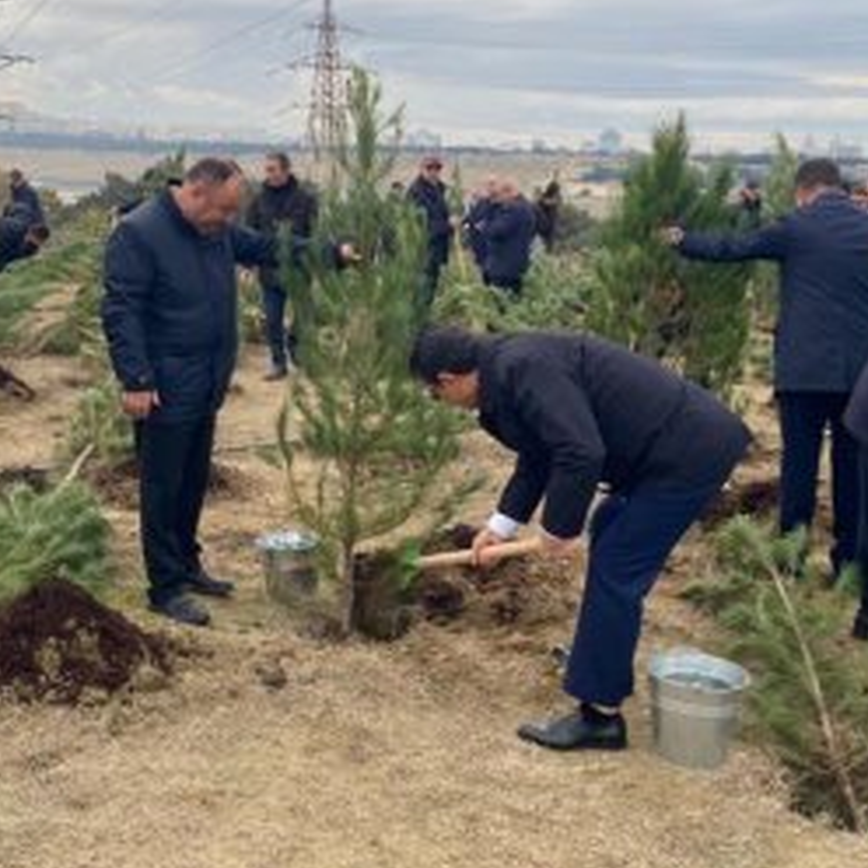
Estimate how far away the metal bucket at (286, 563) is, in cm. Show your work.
Endpoints: (286, 529), (286, 606)
Physical size ≈ 32.8 cm
Size in pixels = 606 - 529 = 77 px
Focal length ≈ 1260 px
Distance = focal length × physical size / size in pixels = 1260 × 32.8 / 77 = 536.7 cm
